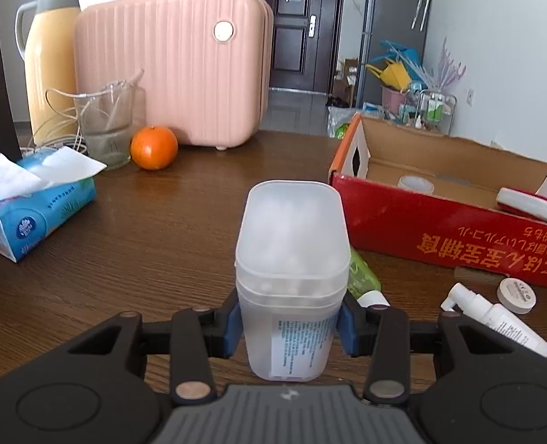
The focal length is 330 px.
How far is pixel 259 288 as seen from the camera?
0.110 metres

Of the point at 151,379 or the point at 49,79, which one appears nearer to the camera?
the point at 151,379

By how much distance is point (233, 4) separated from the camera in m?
0.349

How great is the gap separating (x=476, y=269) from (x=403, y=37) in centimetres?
285.3

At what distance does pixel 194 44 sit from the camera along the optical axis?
0.382m

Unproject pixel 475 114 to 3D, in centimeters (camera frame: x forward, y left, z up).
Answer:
(145.5, -106.5, 56.8)

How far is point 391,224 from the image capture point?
0.270 meters

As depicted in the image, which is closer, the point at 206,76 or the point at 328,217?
the point at 328,217

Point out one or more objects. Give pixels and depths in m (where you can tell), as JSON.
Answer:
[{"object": "frosted white plastic container", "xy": [291, 254], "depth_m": 0.114}, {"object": "tissue pack", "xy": [29, 205], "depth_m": 0.252}, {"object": "glass jug", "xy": [105, 130]}, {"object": "pink suitcase", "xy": [173, 68], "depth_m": 0.402}, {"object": "yellow thermos", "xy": [51, 54], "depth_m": 0.418}, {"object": "small round white jar", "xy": [515, 295], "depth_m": 0.230}]

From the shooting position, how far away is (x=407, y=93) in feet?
6.400

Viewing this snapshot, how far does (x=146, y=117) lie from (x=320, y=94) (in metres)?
4.297

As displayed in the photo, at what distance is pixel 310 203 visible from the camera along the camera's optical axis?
0.136 m

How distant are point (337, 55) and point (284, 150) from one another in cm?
426.3

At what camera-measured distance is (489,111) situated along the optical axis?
1.303 m

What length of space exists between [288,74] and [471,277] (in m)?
4.594

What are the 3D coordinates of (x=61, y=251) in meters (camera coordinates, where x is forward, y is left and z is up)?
(0.268, 0.201, -0.029)

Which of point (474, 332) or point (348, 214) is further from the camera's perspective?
point (348, 214)

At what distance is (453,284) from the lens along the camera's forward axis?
0.846ft
